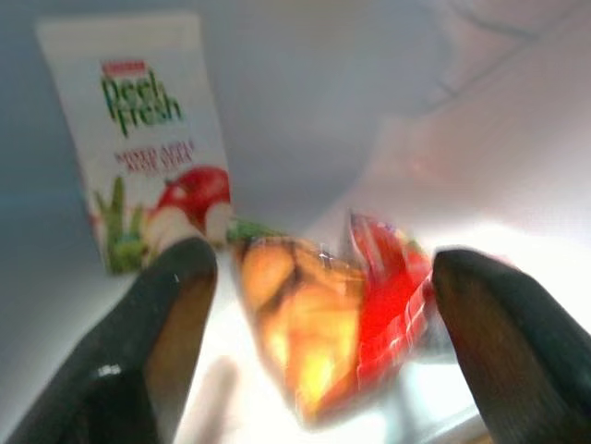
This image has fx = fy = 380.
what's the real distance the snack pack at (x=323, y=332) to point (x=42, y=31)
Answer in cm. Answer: ~15.7 cm
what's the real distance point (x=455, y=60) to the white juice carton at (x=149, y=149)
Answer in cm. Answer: ~24.8 cm
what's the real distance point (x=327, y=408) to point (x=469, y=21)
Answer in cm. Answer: ~28.6 cm
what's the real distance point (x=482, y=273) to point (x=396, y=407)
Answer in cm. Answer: ~10.9 cm
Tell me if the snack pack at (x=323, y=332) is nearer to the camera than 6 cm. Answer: no
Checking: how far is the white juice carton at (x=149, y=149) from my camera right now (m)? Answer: ~0.173 m
